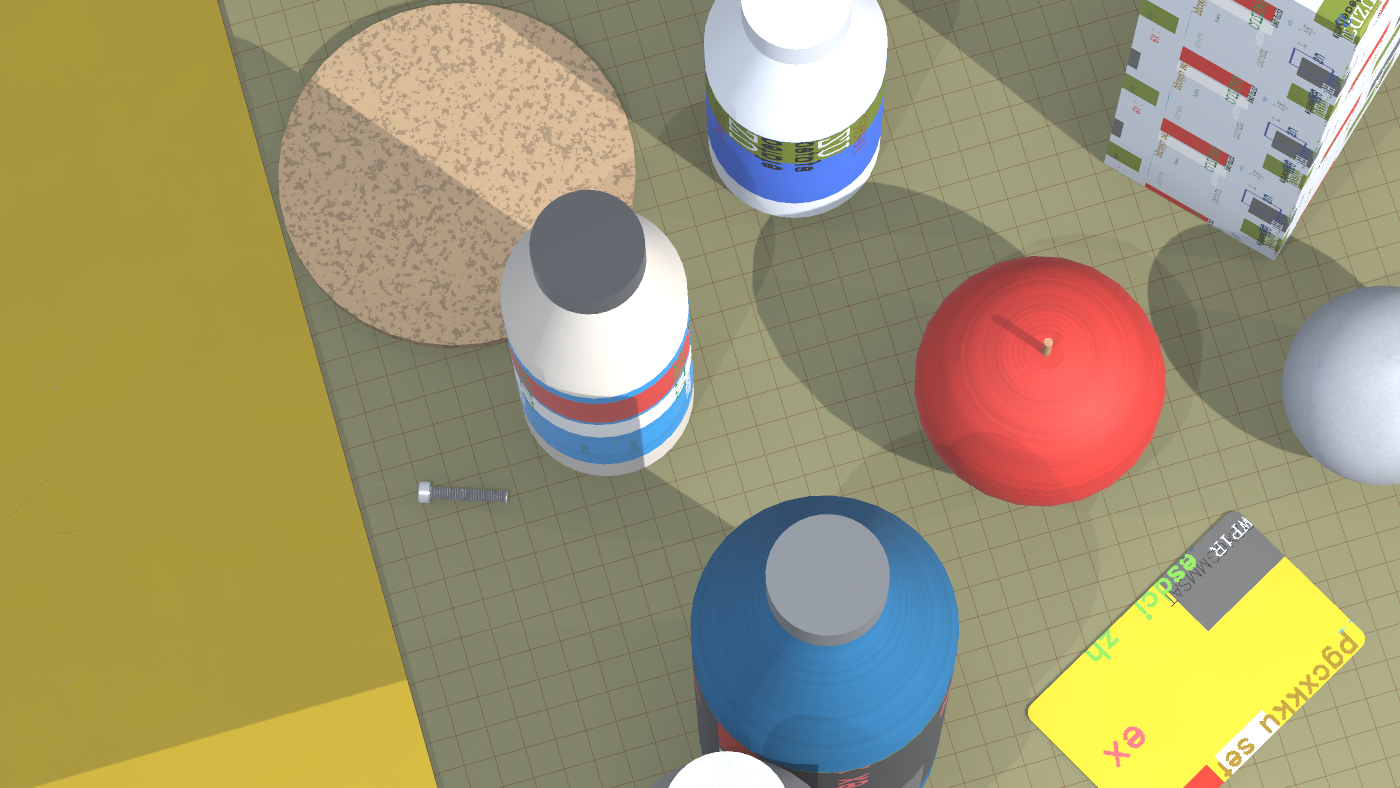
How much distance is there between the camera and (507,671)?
131.2cm

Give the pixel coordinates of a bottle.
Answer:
(599,334)

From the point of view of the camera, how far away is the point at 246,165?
2.046m

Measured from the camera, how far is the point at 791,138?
1.270 m

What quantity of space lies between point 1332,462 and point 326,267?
296mm

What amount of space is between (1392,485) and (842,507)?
0.742ft

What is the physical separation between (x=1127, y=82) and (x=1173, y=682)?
173 millimetres

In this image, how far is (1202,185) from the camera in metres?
1.313

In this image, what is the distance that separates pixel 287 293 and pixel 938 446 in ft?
2.581

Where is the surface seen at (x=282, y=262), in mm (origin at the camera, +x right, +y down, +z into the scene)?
(-185, -58, 2035)

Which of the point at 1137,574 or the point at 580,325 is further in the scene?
the point at 1137,574

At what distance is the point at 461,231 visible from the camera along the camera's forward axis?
134.0cm

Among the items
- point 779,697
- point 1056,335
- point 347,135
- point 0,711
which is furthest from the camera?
point 0,711

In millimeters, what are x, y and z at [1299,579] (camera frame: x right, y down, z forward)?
(172, 53, 1314)

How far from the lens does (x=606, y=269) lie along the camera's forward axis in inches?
46.54

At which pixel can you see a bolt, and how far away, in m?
(459, 494), 1.320 m

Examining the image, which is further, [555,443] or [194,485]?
[194,485]

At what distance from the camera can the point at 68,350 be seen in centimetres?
202.6

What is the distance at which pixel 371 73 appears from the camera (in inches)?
53.26
